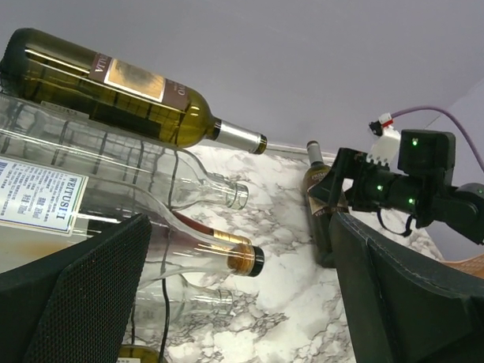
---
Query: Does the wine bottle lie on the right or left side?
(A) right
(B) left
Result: B
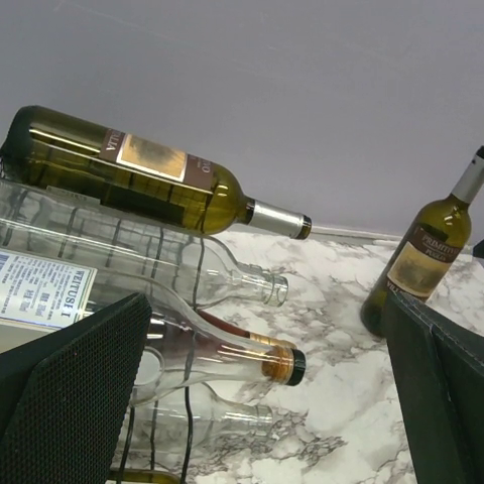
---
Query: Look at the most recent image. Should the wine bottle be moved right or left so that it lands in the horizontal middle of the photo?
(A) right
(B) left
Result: A
